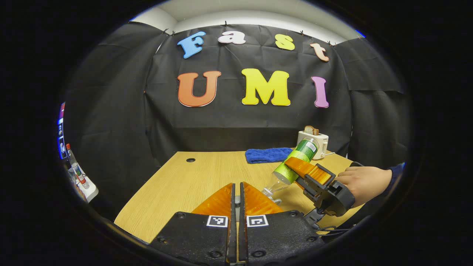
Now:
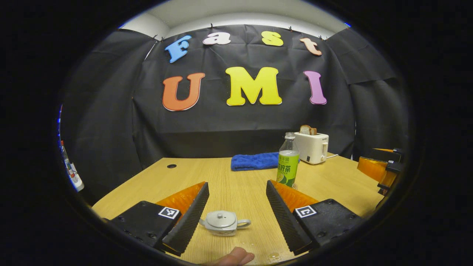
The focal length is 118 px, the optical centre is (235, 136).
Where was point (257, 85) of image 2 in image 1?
[269, 87]
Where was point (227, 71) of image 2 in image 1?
[243, 71]
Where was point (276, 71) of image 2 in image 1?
[287, 75]
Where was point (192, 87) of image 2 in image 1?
[208, 84]
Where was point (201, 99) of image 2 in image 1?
[217, 97]
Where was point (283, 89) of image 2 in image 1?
[292, 92]
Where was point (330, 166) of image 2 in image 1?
[328, 162]
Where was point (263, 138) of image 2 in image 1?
[272, 135]
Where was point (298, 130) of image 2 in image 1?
[303, 129]
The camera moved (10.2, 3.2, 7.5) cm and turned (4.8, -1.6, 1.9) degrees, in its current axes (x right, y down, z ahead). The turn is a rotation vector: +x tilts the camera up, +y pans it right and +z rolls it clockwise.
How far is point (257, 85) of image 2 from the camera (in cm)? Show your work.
In image 1: (269, 87)
Lens distortion: too large to triangulate
Depth ≈ 62.8 cm
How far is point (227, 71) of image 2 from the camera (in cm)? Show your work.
In image 1: (243, 71)
Lens distortion: too large to triangulate
Depth ≈ 62.4 cm
